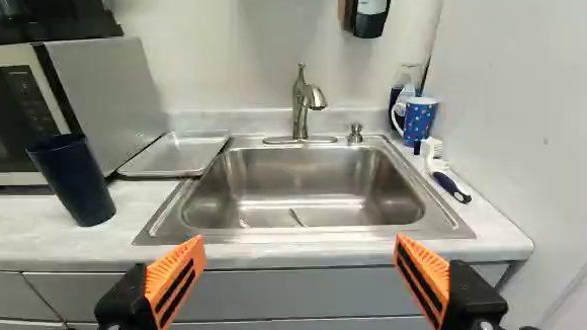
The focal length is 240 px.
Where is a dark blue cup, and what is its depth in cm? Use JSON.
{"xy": [74, 182], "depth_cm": 43.4}
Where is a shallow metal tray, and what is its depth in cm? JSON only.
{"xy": [173, 155], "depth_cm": 76.1}
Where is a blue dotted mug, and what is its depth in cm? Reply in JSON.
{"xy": [420, 118], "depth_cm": 73.8}
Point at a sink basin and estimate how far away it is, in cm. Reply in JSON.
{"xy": [299, 186], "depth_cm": 87.8}
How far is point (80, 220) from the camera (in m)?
0.47
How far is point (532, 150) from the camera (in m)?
0.43
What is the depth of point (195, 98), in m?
0.88
